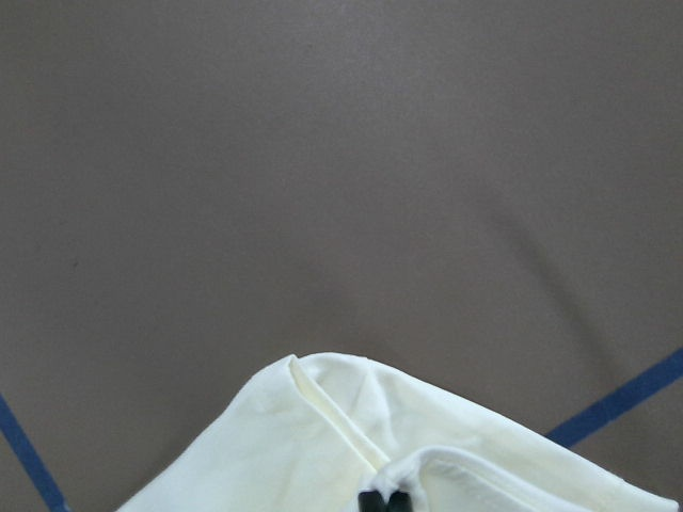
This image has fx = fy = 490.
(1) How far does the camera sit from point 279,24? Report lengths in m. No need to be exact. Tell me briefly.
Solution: Relative to the camera, point 279,24 sits at a depth of 0.23 metres.
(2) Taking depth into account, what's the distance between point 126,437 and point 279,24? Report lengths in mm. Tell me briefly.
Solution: Point 126,437 and point 279,24 are 208 millimetres apart.
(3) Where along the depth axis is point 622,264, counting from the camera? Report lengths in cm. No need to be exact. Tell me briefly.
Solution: Point 622,264 appears at a camera distance of 21 centimetres.
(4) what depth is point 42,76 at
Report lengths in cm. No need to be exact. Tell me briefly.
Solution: In camera coordinates, point 42,76 has a depth of 24 centimetres.
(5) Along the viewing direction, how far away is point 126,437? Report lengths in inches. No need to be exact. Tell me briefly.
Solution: Point 126,437 lies at roughly 9 inches from the camera.
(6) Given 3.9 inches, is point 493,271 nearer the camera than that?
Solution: no
